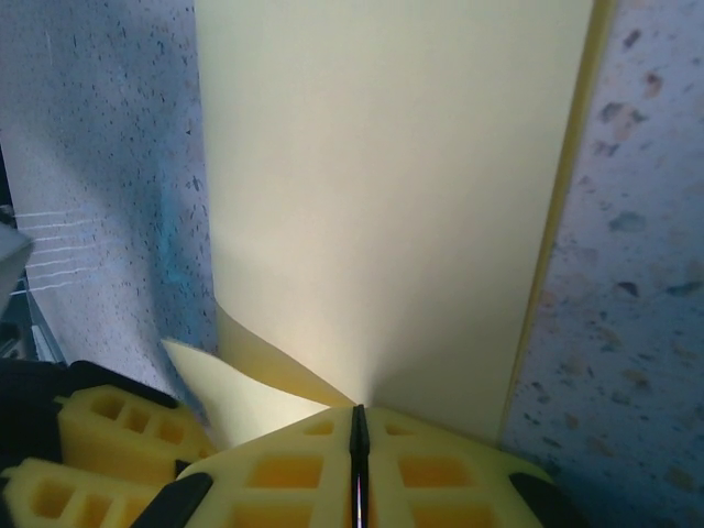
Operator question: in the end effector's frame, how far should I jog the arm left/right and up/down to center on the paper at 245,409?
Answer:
left 0.04 metres and down 0.03 metres
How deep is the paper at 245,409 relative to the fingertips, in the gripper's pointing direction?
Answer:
about 0.03 metres
